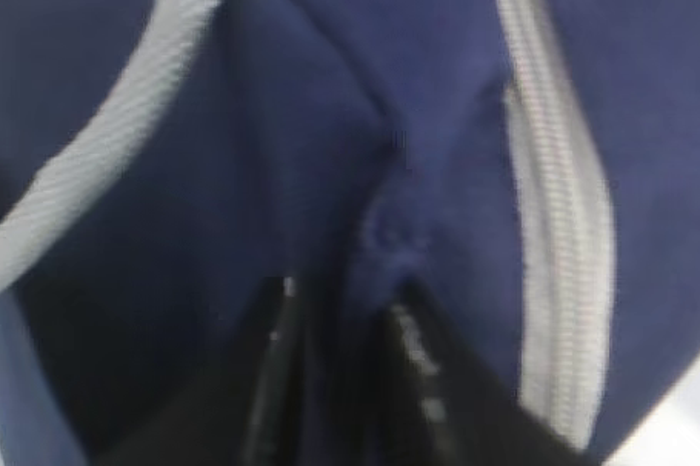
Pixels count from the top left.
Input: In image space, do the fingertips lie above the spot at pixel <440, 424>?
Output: Yes.
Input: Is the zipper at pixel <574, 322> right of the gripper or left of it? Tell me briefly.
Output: For alignment with the zipper at pixel <574, 322>, the direction of travel is right.
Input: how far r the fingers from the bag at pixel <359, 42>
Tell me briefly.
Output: From the fingertips, the distance to the bag at pixel <359, 42> comes to 49 mm.
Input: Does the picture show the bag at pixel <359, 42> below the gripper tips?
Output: No.
